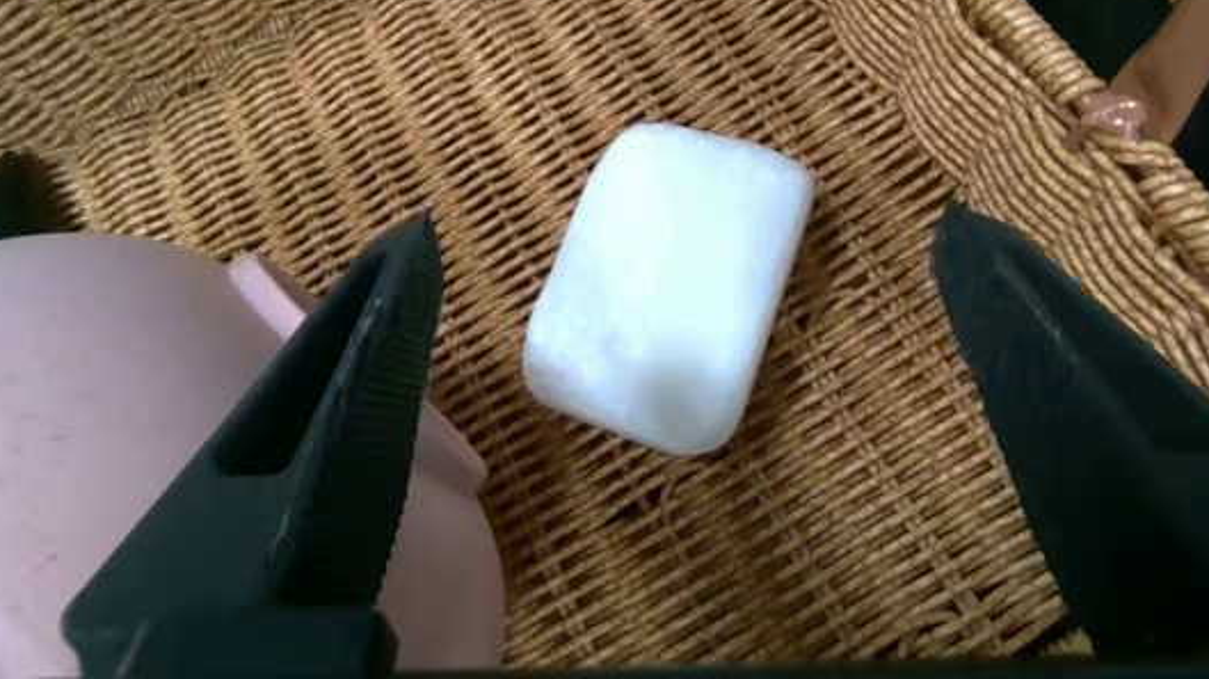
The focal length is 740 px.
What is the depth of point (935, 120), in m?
0.204
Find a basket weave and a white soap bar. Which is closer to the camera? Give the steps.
Basket weave: pixel (318, 46), depth ~ 26.7 cm
White soap bar: pixel (670, 270), depth ~ 18.5 cm
Compare the depths: 18.5 < 26.7
Closer to the camera: white soap bar
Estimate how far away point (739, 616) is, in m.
0.188
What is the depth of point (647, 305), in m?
0.183
